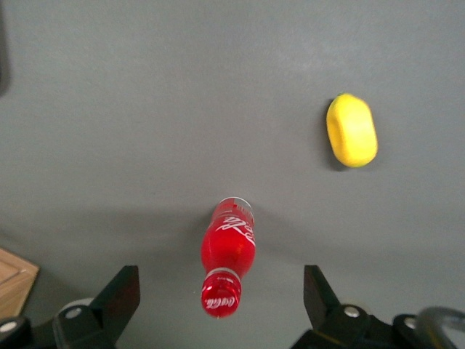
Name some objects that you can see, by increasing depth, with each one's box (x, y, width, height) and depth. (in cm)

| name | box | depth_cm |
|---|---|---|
| red coca-cola bottle | [201, 197, 54, 121] | 21.5 |
| yellow mango | [326, 93, 52, 74] | 30.3 |
| brown wooden box | [0, 248, 39, 71] | 36.0 |

